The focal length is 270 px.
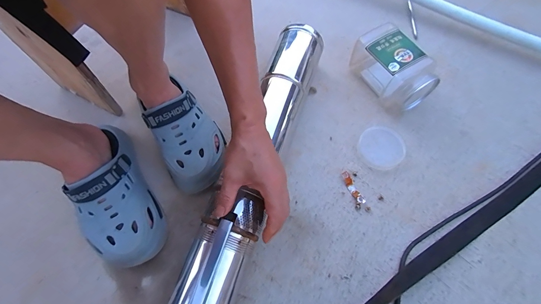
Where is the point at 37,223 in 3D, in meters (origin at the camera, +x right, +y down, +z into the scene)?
(-0.414, 0.127, 0.484)

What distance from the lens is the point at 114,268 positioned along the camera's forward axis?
434 mm

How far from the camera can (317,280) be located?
0.418 metres

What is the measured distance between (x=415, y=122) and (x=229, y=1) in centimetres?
41.3

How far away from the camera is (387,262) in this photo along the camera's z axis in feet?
1.398

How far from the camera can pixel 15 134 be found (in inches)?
11.93

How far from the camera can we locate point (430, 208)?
18.06 inches

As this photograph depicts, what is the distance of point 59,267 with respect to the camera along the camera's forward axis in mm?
440

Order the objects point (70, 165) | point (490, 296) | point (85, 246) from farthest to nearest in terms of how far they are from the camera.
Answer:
point (85, 246), point (490, 296), point (70, 165)

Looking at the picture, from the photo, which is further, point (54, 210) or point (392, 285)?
point (54, 210)

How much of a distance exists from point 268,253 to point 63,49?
1.394ft

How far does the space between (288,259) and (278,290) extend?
1.80 inches

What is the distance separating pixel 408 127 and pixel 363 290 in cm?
30.5

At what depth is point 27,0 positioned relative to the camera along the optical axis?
31.3cm

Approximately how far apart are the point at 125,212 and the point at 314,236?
29.6cm

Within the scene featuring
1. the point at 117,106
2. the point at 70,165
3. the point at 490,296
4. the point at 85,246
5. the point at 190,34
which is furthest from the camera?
the point at 190,34

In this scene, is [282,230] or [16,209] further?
[16,209]

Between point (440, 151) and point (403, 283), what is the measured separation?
245 mm

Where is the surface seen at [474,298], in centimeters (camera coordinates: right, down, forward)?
(30.4, 21.8, 40.5)

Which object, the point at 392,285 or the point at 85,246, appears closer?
the point at 392,285

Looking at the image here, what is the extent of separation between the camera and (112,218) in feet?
1.336

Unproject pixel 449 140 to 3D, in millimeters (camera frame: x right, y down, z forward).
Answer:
(334, -22, 508)

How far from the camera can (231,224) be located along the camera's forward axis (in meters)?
0.361
